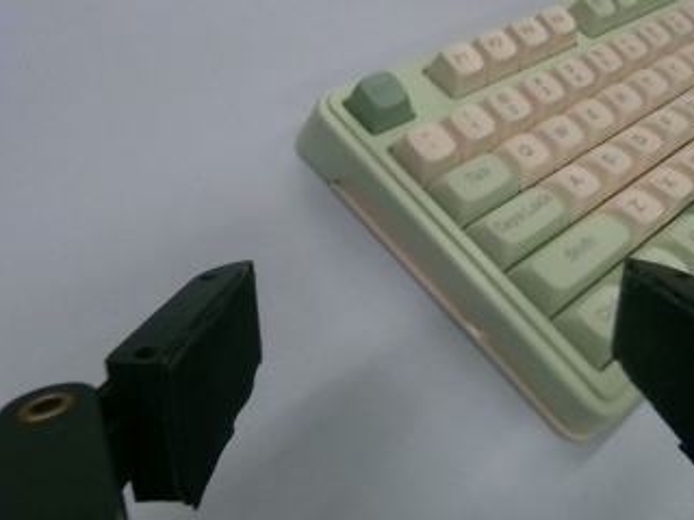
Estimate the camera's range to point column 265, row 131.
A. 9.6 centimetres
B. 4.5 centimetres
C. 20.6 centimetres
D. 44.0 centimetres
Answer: C.
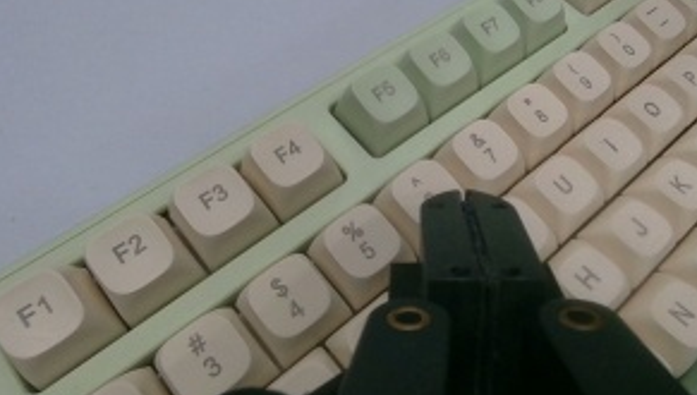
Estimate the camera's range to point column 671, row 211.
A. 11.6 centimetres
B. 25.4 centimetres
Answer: A.
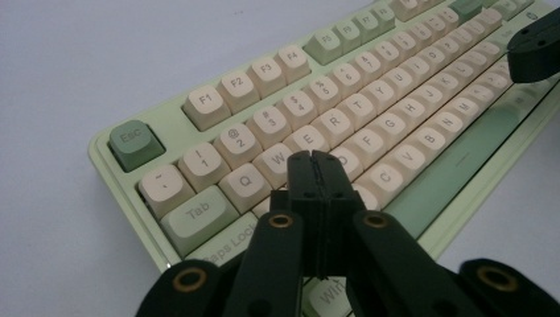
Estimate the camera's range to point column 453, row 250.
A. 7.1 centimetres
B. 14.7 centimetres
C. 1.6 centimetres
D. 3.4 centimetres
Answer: B.
